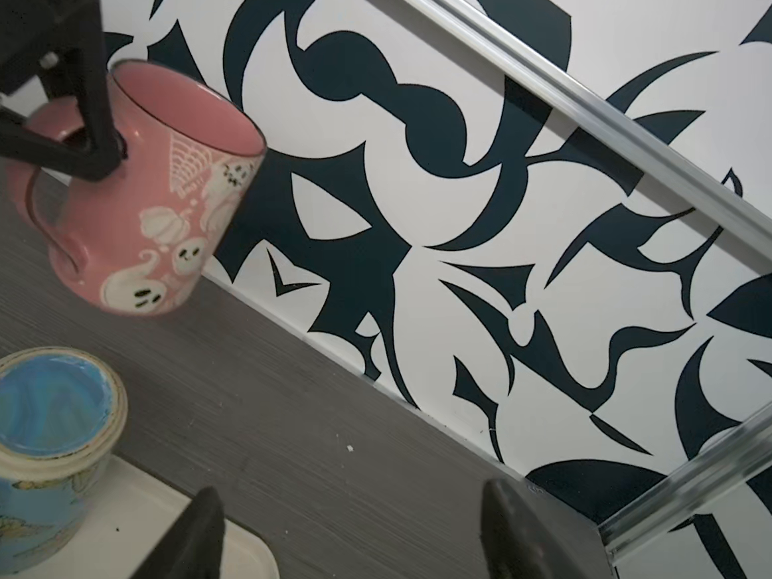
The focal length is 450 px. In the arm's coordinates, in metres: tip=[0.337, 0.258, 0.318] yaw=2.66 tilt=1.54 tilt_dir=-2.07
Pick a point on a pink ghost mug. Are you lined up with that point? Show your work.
Pink ghost mug: pixel (137, 232)
Going straight down, the gripper lands: below the picture
Error right in the picture ≈ -0.091 m
Error up in the picture ≈ 0.146 m
Picture right, in the arm's axes = (cos(yaw), sin(yaw)) = (cos(2.66), sin(2.66)) = (-0.886, 0.463)
Picture up, in the arm's axes = (-sin(yaw), cos(yaw)) = (-0.463, -0.886)
Move = error right · picture right + error up · picture up = -0.091 · (-0.886, 0.463) + 0.146 · (-0.463, -0.886) = (0.013, -0.171) m
Target = tip + move = (0.337, 0.258) + (0.013, -0.171) = (0.350, 0.087) m
Distance to move = √(0.013² + (-0.171)²) = 0.171 m
Lined up (within 0.02 m)? 0.171 ≥ 0.02, so no
